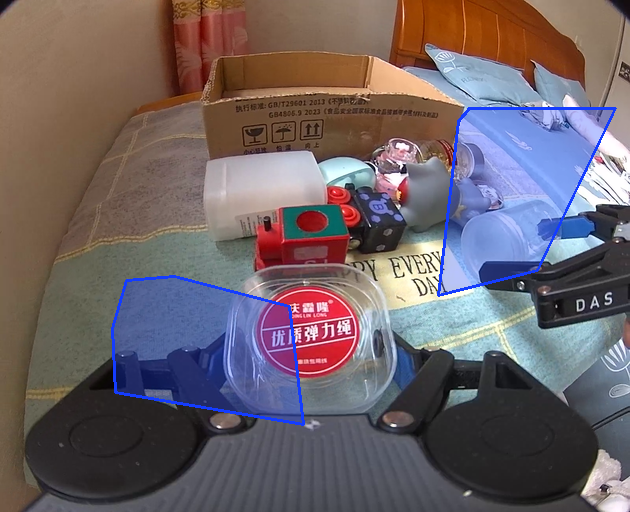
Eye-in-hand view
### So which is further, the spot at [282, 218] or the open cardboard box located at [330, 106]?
The open cardboard box located at [330, 106] is more distant.

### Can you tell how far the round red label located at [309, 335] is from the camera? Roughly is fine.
Estimated at 12 cm.

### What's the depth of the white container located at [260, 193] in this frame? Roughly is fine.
That's 19 cm.

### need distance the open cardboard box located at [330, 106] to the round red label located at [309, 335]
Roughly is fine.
Around 19 cm, point to point.

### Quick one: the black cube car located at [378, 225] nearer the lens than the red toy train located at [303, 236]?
No

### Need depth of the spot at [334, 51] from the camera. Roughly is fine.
The depth is 118 cm.

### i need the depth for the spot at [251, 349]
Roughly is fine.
It's about 12 cm away.

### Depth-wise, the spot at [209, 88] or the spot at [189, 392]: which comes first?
The spot at [189, 392] is closest.

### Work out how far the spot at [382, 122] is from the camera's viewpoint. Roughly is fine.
I'd estimate 24 cm.

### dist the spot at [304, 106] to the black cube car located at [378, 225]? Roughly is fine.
I'd say 12 cm.

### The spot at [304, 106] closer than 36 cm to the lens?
Yes

